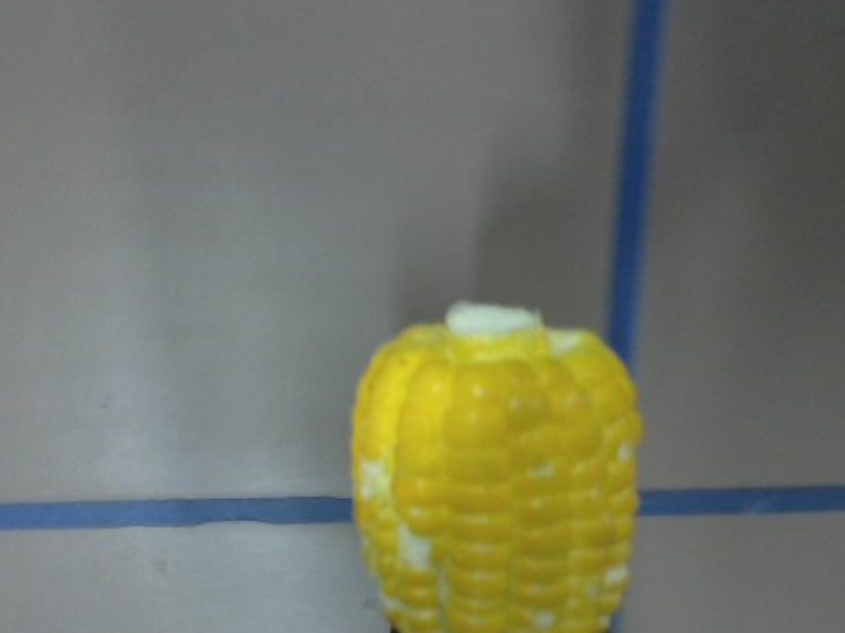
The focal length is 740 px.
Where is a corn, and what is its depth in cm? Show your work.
Pixel: (496, 422)
Edge pixels: (357, 512), (630, 529)
Span in the image = √((630 − 357)² + (529 − 512)²) = 274 px
Real span ≈ 4.6 cm
Depth = focal length × real span / span in the image = 740 × 4.6 / 274 = 12.4 cm
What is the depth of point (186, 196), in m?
0.23
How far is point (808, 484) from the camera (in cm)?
25.9
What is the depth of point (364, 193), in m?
0.23
